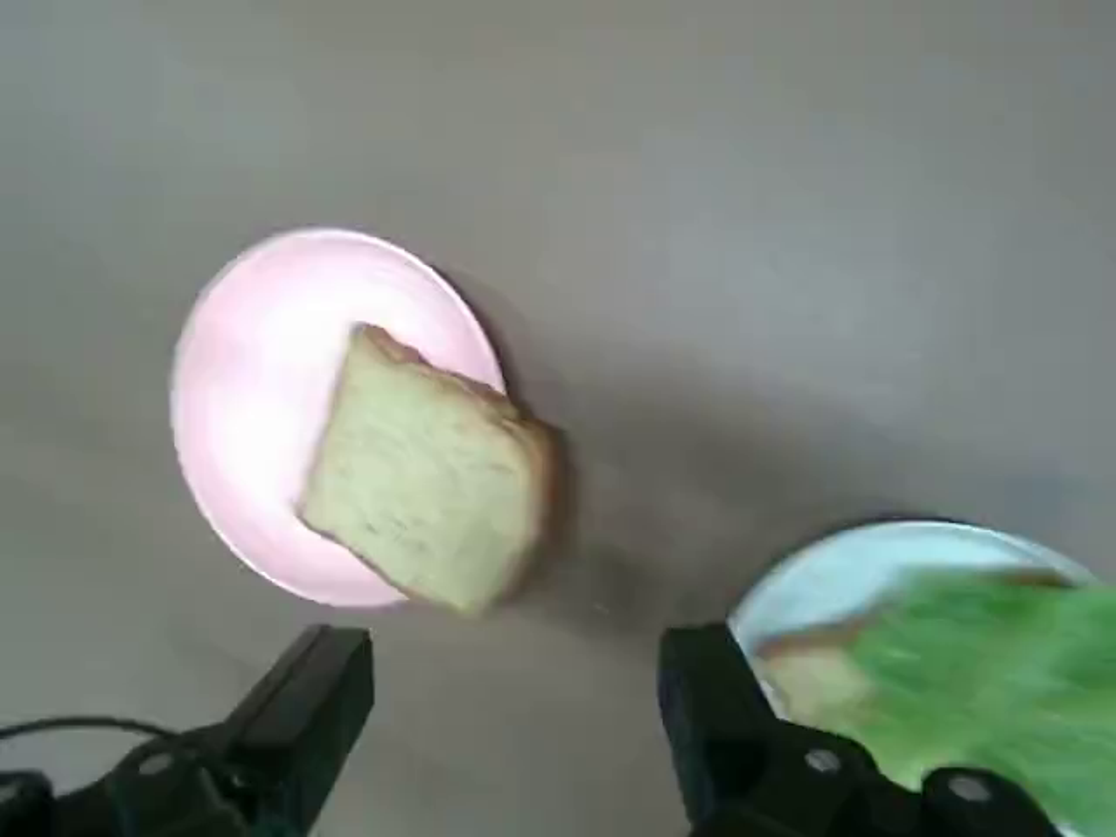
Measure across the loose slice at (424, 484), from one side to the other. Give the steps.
Actual size: about 10.8 cm
Edges: (377, 571), (479, 384)
Apparent size = sqrt((479 - 377)^2 + (571 - 384)^2) = 213 px
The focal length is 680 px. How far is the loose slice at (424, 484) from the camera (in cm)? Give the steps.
Depth = focal length * actual size / apparent size = 680 * 10.8 / 213 = 34.5 cm
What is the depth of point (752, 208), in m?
0.317
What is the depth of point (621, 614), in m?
0.356
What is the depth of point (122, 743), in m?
0.453
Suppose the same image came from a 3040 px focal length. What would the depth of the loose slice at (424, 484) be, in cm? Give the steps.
Depth = focal length * actual size / apparent size = 3040 * 10.8 / 213 = 154.1 cm
